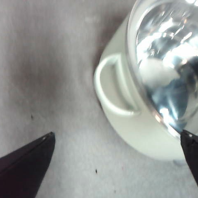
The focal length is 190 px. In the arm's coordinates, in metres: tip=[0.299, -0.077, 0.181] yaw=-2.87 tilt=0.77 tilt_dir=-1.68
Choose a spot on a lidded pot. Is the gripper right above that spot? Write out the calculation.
Lidded pot: at (126, 103)
Spot straight below the gripper: (80, 153)
Gap right in the image ≈ 0.028 m
Gap up in the image ≈ 0.045 m
Image right, in the arm's axes = (cos(yaw), sin(yaw)) = (cos(-2.87), sin(-2.87)) = (-0.963, -0.268)
Image up, in the arm's axes = (-sin(yaw), cos(yaw)) = (0.268, -0.963)
Move = gap right × image right + gap up × image up = 0.028 × (-0.963, -0.268) + 0.045 × (0.268, -0.963) = (-0.015, -0.051) m
New position = tip + move = (0.299, -0.077) + (-0.015, -0.051) = (0.284, -0.128) m
Distance to move = √((-0.015)² + (-0.051)²) = 0.053 m
Lined up (within 0.02 m)? 0.053 ≥ 0.02, so no
